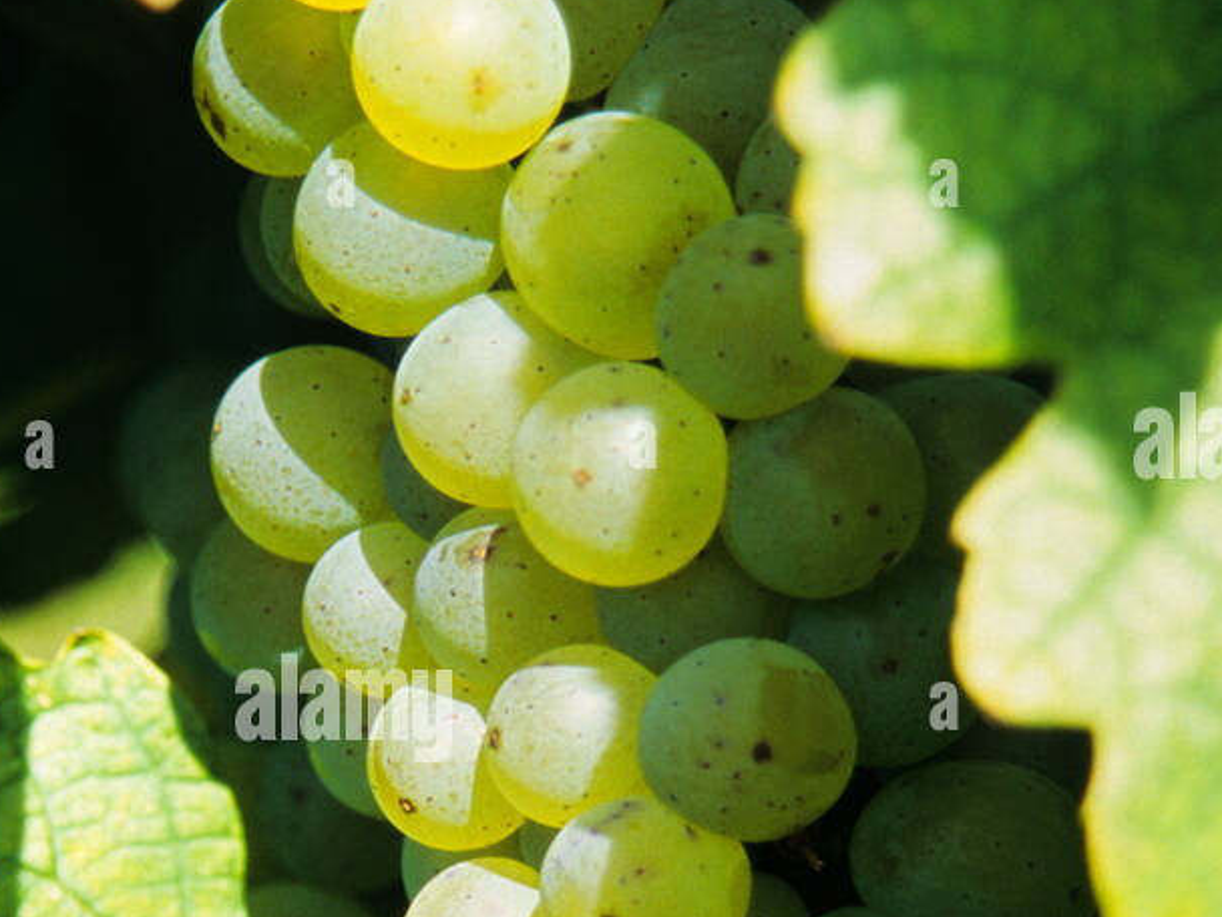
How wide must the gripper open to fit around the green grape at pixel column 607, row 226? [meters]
0.013 m.
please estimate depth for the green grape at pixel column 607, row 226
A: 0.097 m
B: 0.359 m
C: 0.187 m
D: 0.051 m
C
